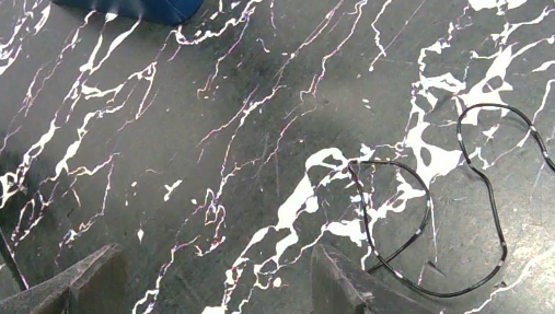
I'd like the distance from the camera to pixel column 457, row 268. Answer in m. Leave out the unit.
0.21
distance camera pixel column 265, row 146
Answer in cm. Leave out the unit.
27
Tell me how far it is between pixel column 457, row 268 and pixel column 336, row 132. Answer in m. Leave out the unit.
0.09
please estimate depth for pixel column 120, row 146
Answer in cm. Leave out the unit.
32
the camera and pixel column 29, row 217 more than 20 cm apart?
Yes
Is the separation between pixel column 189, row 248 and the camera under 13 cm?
No
